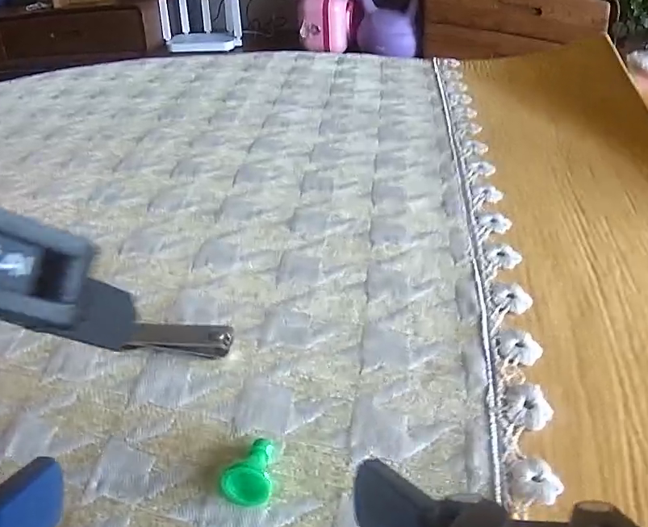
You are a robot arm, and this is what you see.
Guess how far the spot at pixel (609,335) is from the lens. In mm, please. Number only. 266
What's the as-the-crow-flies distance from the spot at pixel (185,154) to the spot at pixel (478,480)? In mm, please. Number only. 301
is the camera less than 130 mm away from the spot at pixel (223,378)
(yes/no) no
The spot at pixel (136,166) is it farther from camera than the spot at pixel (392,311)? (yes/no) yes
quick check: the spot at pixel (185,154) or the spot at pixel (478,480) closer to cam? spot at pixel (478,480)
